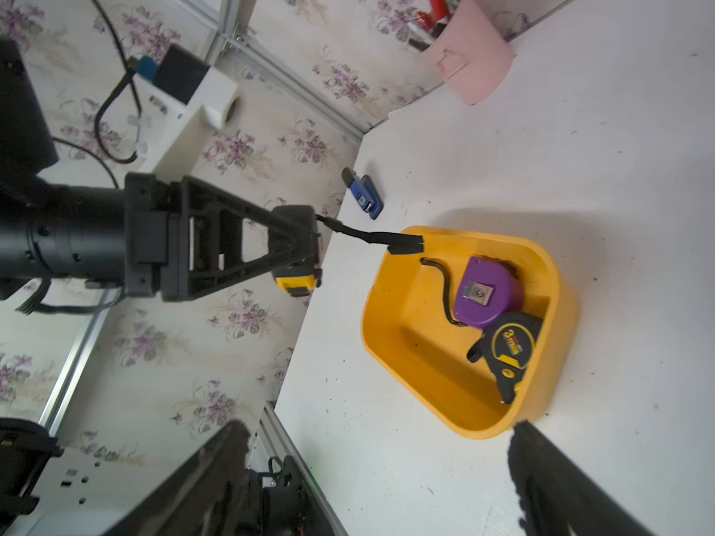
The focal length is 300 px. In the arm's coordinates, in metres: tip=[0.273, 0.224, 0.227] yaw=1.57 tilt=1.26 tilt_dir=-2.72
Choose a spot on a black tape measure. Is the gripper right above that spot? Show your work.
Black tape measure: at (504, 345)
Spot straight below the gripper: (624, 464)
Error right in the picture ≈ -0.046 m
Error up in the picture ≈ 0.084 m
Picture right, in the arm's axes = (cos(yaw), sin(yaw)) = (cos(1.57), sin(1.57)) = (0.001, 1.000)
Picture up, in the arm's axes = (-sin(yaw), cos(yaw)) = (-1.000, 0.001)
Move = error right × picture right + error up × picture up = -0.046 × (0.001, 1.000) + 0.084 × (-1.000, 0.001) = (-0.084, -0.046) m
Goal = tip + move = (0.273, 0.224) + (-0.084, -0.046) = (0.189, 0.178) m
Length of the move = √((-0.084)² + (-0.046)²) = 0.096 m
Lined up (within 0.02 m)? 0.096 ≥ 0.02, so no
